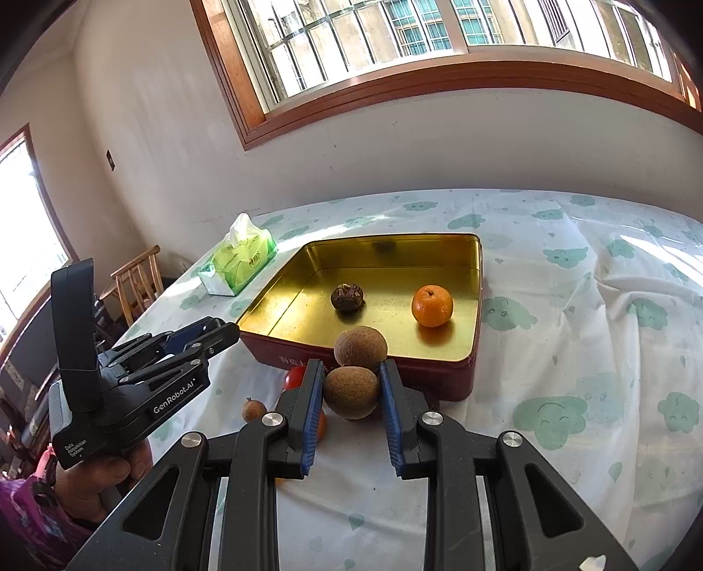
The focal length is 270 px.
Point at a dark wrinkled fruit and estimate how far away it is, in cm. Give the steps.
Position in the image: (347, 296)
Edges: (331, 297), (363, 297)
Size in pixels = 363 − 331 = 32 px
Actual size ≈ 3.6 cm
Depth = focal length × actual size / size in pixels = 270 × 3.6 / 32 = 30.4 cm
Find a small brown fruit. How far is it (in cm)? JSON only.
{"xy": [255, 409], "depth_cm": 21.5}
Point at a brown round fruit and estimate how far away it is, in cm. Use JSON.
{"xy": [350, 389], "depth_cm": 10.5}
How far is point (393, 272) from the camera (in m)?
0.343
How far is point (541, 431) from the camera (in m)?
0.142
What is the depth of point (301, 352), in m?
0.226
